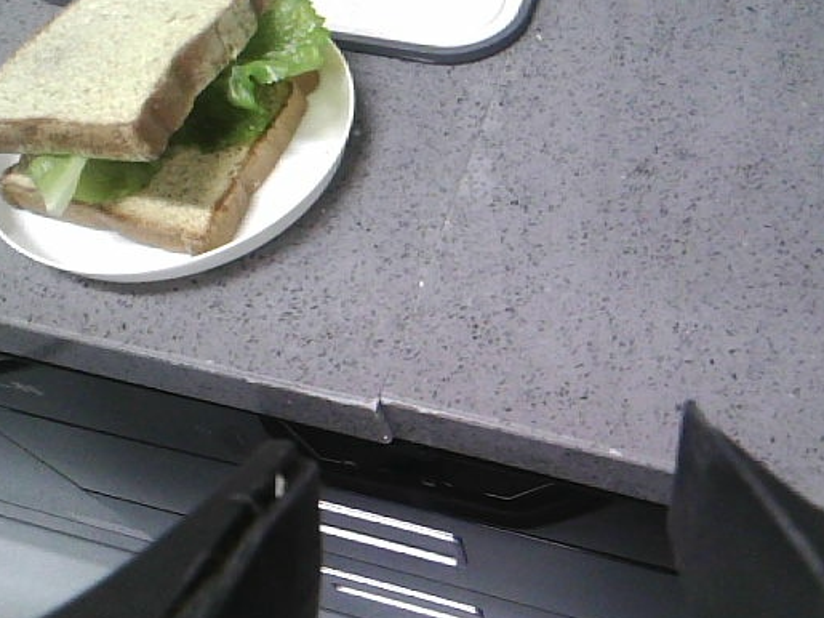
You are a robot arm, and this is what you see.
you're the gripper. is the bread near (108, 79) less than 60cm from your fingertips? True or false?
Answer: true
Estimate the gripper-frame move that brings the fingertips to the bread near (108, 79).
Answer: left 15.9cm; up 3.1cm; forward 24.3cm
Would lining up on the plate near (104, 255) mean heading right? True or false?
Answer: false
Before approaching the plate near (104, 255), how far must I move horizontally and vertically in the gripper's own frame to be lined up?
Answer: left 17.5cm; down 4.8cm
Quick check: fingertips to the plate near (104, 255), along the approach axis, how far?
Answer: 24.5cm
